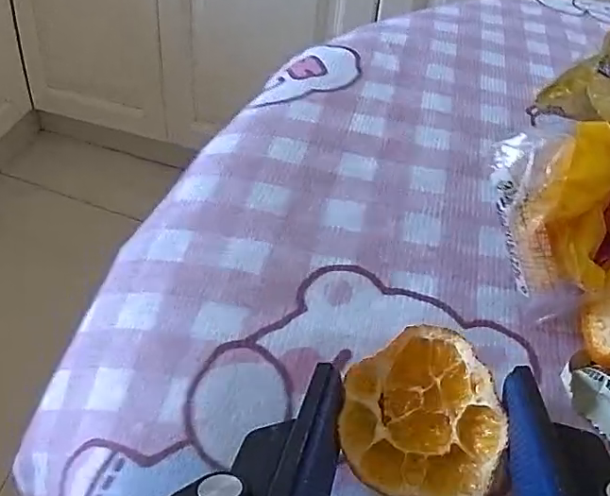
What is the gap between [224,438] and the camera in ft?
0.42

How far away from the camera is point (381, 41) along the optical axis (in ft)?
0.84

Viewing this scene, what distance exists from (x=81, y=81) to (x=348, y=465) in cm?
124.0

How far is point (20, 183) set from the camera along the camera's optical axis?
1.23 m

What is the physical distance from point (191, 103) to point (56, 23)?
0.36 meters

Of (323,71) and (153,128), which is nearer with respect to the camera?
(323,71)

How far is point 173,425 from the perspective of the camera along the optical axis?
0.426ft

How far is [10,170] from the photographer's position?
4.124 feet

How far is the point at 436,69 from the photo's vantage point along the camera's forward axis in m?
0.24

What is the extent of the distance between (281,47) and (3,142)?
73.4 cm

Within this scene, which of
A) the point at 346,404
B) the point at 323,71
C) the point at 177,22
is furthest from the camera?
the point at 177,22

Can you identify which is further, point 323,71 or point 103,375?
point 323,71

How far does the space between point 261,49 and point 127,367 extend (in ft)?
2.97

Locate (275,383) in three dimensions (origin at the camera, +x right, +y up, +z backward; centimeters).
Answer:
(-0.8, -3.2, -13.9)

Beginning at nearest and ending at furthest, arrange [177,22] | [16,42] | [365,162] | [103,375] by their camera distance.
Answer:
[103,375]
[365,162]
[177,22]
[16,42]

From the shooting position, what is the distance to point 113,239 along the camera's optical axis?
3.700ft

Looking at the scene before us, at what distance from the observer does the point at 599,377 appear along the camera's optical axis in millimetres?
132

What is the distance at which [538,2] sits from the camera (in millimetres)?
308

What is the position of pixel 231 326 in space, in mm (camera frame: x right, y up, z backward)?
(-19, -20, -149)

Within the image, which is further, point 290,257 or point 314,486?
point 290,257

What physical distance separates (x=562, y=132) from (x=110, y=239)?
3.582 ft

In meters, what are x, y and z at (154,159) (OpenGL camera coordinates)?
(-0.340, 0.193, -1.267)

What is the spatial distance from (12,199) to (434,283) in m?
1.25
